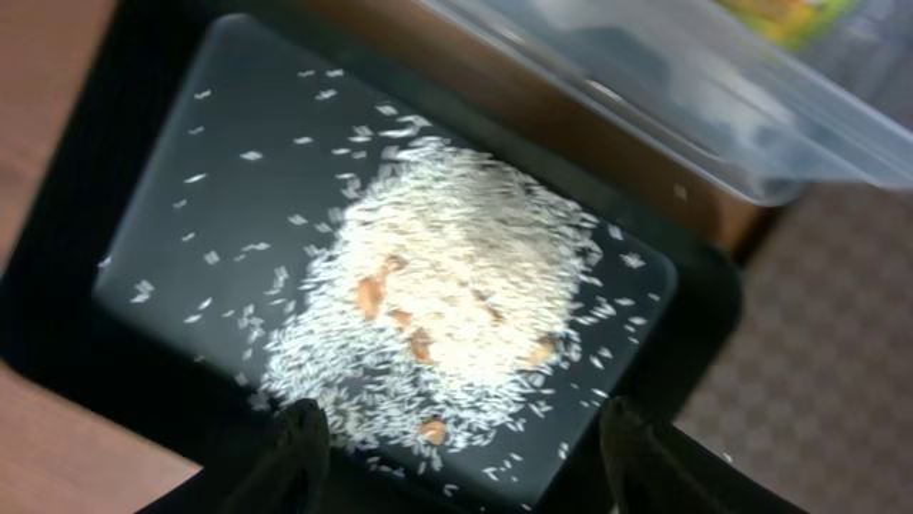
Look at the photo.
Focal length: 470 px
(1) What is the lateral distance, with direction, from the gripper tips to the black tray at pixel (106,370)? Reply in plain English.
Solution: To line the gripper up with the black tray at pixel (106,370), it needs to move 6.4 in left.
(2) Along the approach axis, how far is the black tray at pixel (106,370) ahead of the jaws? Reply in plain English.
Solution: Moving straight along its axis, the tool tip reaches the level of the black tray at pixel (106,370) after 3.8 in.
